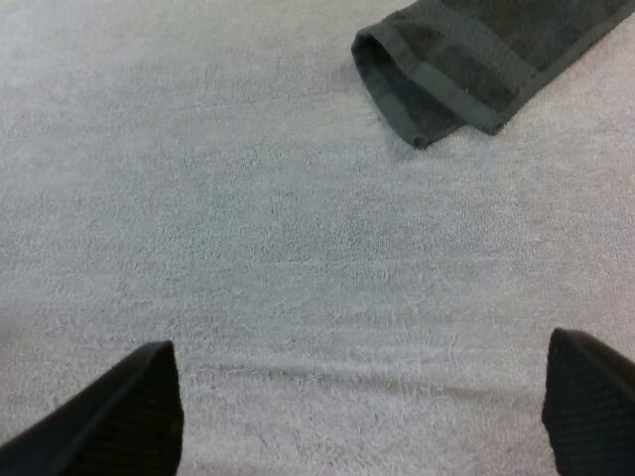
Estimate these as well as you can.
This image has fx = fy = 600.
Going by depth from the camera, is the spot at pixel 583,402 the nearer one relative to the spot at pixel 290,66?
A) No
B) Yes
B
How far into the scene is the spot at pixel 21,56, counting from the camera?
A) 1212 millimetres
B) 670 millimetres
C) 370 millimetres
B
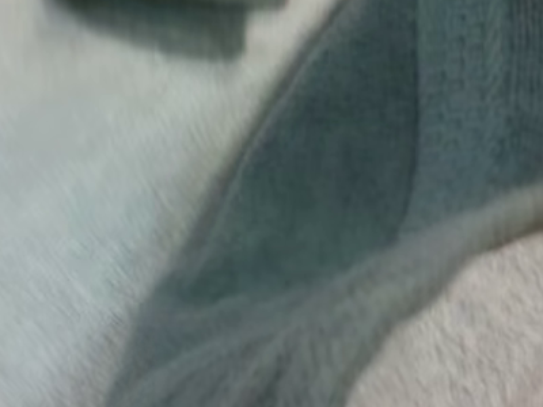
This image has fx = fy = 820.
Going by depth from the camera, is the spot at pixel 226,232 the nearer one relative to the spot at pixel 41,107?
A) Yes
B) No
A
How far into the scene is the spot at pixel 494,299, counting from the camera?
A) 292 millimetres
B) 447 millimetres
B
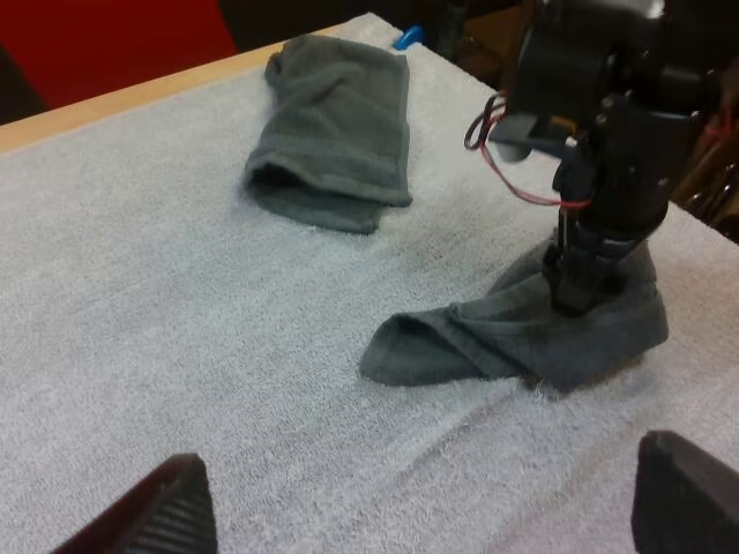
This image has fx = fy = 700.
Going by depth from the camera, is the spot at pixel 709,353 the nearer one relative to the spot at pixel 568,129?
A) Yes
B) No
B
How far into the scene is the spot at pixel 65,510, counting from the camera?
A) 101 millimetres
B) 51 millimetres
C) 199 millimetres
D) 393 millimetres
D
